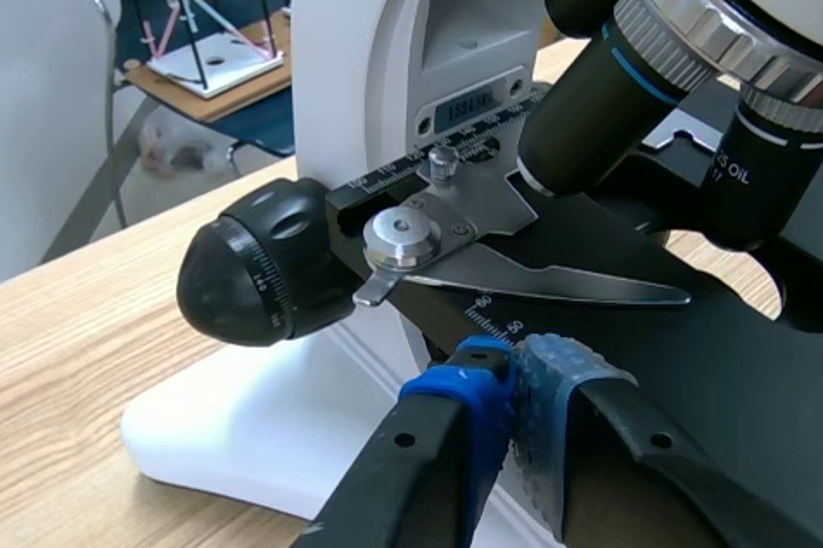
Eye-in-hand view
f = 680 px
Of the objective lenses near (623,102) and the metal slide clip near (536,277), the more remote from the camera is the metal slide clip.
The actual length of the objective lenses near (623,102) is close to 41 mm.
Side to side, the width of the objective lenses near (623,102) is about 20 mm.
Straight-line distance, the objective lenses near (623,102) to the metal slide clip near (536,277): 41 mm.
